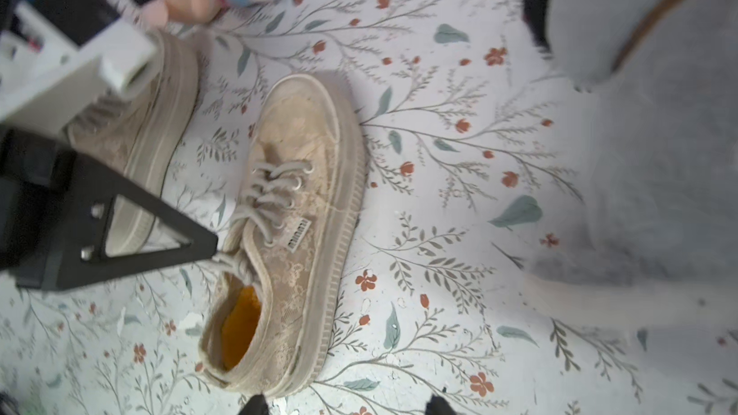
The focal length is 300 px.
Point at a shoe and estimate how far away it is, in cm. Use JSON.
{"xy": [280, 260], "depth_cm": 20.5}
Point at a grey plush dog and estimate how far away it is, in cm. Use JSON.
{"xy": [673, 47], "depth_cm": 12.7}
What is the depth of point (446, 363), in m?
0.21
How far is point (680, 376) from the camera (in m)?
0.17
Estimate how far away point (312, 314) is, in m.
0.22
